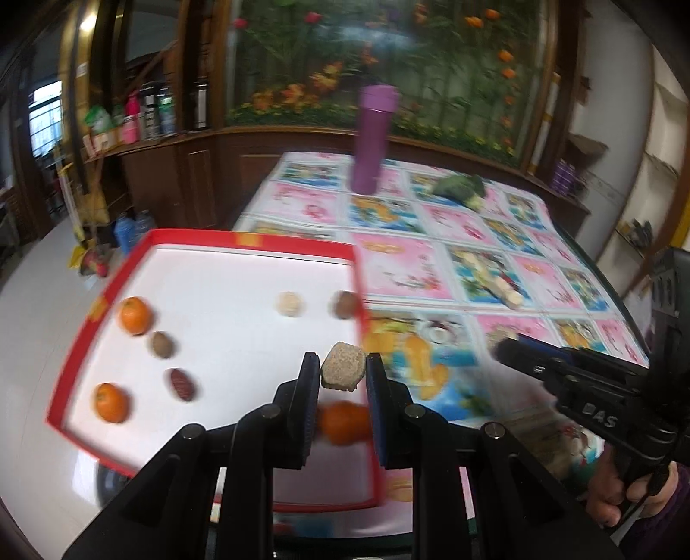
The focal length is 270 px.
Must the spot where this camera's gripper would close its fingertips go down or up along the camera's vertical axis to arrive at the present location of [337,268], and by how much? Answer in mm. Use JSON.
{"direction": "up", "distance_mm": 62}

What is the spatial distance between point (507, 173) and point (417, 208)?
122.4 cm

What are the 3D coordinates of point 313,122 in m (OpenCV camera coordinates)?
(-0.149, -0.890, 1.188)

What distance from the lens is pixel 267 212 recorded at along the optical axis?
39.4 centimetres

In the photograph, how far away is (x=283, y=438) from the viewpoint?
2.86 inches

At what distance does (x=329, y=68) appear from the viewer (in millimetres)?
982

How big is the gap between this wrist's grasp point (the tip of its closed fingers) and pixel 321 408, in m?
0.077

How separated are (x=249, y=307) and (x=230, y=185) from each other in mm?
1406

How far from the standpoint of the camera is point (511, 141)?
1.180m

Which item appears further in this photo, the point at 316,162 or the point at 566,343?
the point at 316,162

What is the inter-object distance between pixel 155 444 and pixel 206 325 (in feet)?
0.392

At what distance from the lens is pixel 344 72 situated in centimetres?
99.7

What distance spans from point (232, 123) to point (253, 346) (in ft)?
4.775

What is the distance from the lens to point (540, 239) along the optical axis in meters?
0.506

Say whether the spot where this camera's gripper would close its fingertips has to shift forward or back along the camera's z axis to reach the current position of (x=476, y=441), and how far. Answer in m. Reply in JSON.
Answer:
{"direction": "back", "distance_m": 0.065}

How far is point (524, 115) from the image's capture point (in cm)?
105.2

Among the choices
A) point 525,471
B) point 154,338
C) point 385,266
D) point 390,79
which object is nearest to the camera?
point 525,471

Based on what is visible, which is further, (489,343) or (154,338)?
(489,343)

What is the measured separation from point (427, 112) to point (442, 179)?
3.191 feet

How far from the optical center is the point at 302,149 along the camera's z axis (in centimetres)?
123.6

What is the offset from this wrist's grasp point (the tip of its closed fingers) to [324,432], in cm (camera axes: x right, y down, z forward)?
(-1.1, 6.0, 3.0)

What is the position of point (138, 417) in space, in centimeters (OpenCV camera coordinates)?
(-15.9, 9.8, 14.4)

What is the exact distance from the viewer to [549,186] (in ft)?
3.989

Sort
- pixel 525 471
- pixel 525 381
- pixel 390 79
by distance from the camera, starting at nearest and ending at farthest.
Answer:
pixel 525 471, pixel 525 381, pixel 390 79

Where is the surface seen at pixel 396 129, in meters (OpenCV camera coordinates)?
(0.294, -0.871, 1.213)

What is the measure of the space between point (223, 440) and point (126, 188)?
2268mm

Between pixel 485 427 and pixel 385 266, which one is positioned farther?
pixel 385 266
